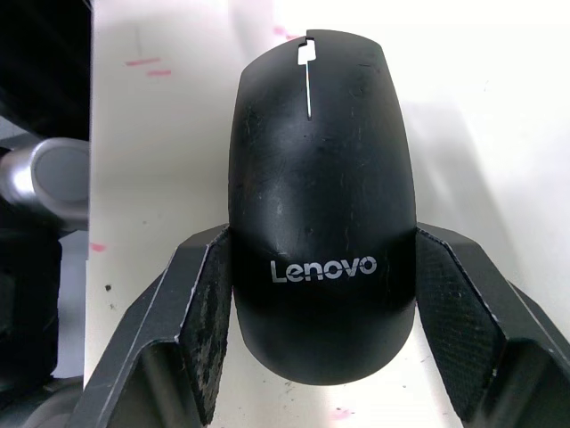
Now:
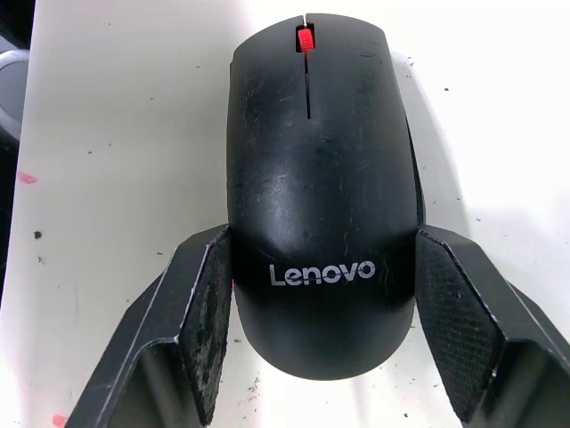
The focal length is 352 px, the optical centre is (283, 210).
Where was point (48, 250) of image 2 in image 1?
[117, 298]
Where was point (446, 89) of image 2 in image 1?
hidden
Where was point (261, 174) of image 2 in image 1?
moved
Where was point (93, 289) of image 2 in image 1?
hidden
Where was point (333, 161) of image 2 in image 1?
moved
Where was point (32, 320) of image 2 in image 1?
hidden
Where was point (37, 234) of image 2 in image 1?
[108, 287]
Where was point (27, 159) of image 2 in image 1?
[95, 231]
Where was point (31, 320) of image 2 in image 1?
hidden
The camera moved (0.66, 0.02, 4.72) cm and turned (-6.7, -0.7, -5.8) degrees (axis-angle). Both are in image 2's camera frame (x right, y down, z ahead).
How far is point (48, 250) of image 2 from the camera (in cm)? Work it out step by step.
In image 1: (117, 298)
Lens distortion: small
With the camera's turn undone = (117, 298) rotated by (6.7, 0.7, 5.8) degrees = (120, 239)
Parallax in x = 120 - 48 = 72 px
Pixels from centre = 120 - 283 = -163 px
Depth = (focal length × move right - pixels from centre × move ahead) / parallax = (352 × 0.66 - (-163) × 4.72) / 72 = (232.32 - (-769.36)) / 72 = 1001.68 / 72 = 13.9 cm
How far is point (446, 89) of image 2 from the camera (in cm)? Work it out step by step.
In image 1: hidden, so can't triangulate
Depth by eye ≈ 13.0 cm
